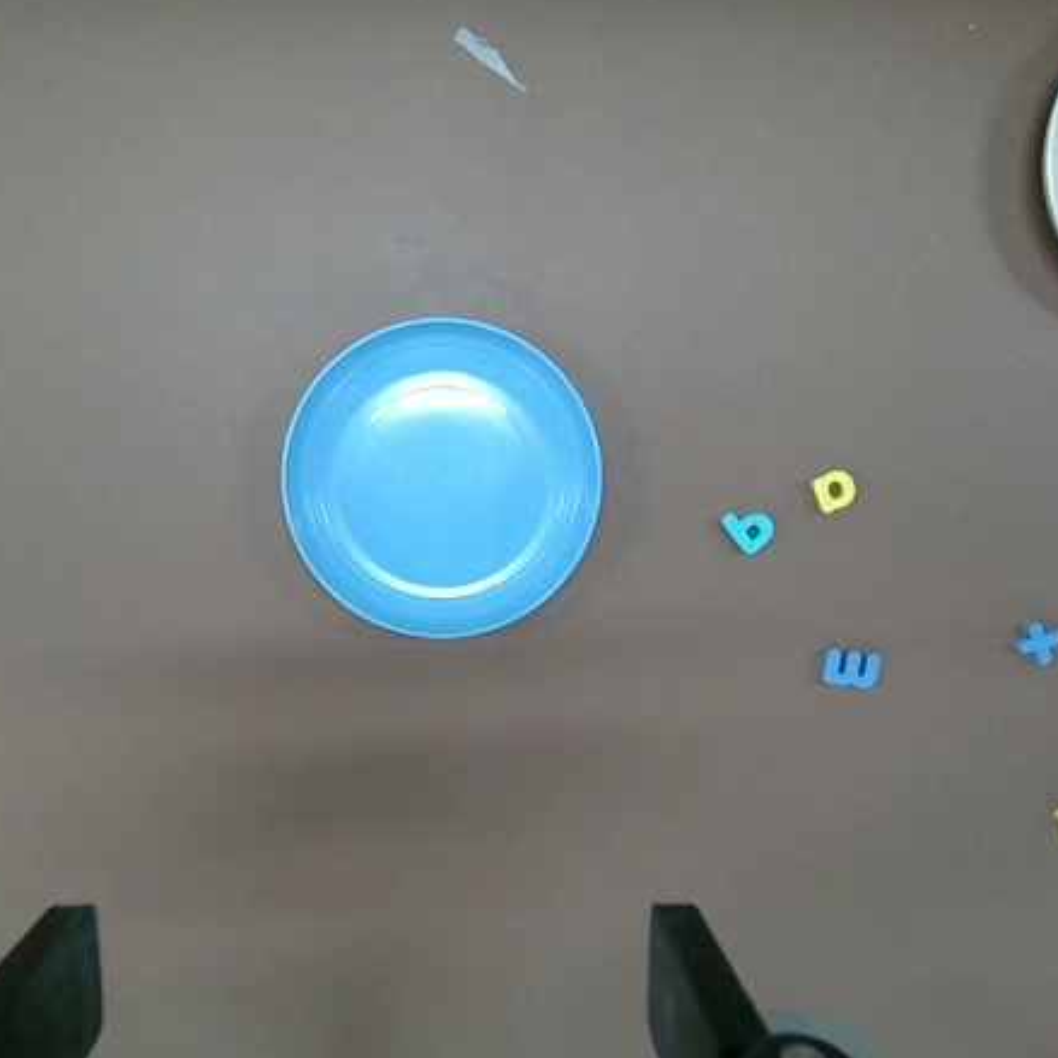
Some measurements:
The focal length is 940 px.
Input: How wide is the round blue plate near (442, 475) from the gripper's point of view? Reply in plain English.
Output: From the image, the width of the round blue plate near (442, 475) is estimated at 19.9 cm.
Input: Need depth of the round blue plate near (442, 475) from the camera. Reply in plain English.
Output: The camera is separated from the round blue plate near (442, 475) by 59.4 cm.
